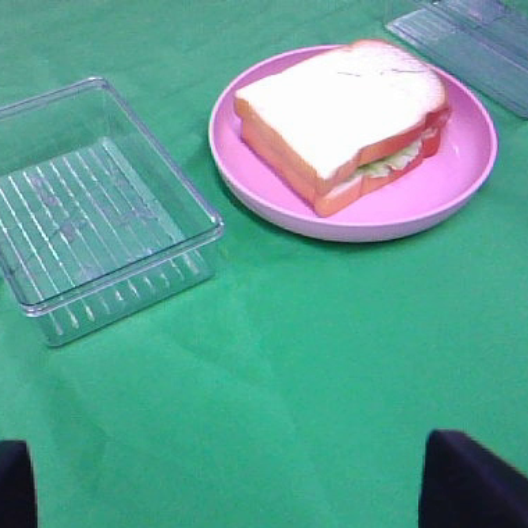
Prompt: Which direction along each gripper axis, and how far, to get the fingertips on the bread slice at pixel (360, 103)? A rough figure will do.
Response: Roughly 10cm right, 3cm up and 41cm forward.

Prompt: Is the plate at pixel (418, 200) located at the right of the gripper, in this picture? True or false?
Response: true

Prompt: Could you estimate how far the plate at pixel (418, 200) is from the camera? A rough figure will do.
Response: Roughly 50cm.

